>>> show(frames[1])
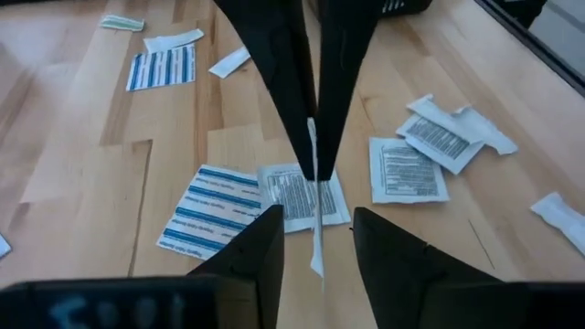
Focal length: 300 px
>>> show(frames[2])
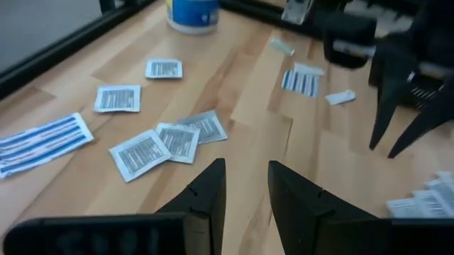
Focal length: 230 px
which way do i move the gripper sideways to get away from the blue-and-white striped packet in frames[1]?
right

